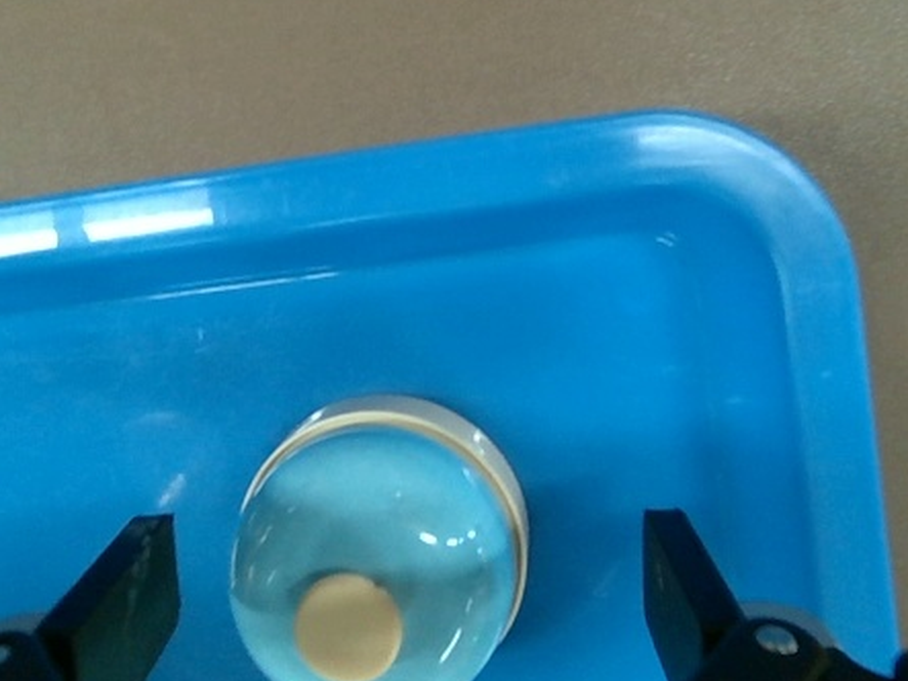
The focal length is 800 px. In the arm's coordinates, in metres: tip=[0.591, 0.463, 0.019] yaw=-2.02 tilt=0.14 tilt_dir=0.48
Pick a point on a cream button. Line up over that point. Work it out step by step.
Cream button: pixel (349, 630)
Spot straight below the gripper: (409, 525)
Error right in the picture: about -0.006 m
Error up in the picture: about -0.008 m
Picture right, in the arm's axes = (cos(yaw), sin(yaw)) = (cos(-2.02), sin(-2.02)) = (-0.434, -0.901)
Picture up, in the arm's axes = (-sin(yaw), cos(yaw)) = (0.901, -0.434)
Move = error right * picture right + error up * picture up = -0.006 * (-0.434, -0.901) + (-0.008) * (0.901, -0.434) = (-0.005, 0.009) m
Goal = tip + move = (0.591, 0.463) + (-0.005, 0.009) = (0.586, 0.472) m
Length of the move = sqrt((-0.005)^2 + 0.009^2) = 0.010 m
Already lined up (within 0.02 m)? 0.010 < 0.02, so yes
